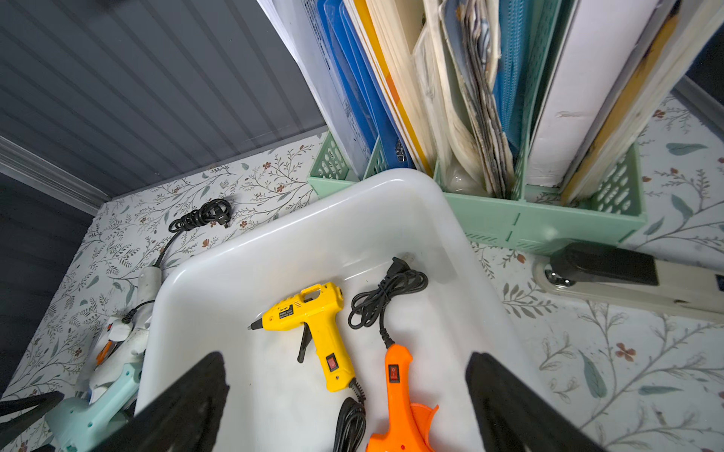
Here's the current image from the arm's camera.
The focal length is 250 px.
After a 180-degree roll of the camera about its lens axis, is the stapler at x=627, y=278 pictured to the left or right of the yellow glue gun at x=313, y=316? left
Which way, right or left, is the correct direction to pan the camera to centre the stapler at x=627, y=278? right
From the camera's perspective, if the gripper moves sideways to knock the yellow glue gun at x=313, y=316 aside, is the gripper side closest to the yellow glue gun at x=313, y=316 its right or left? left
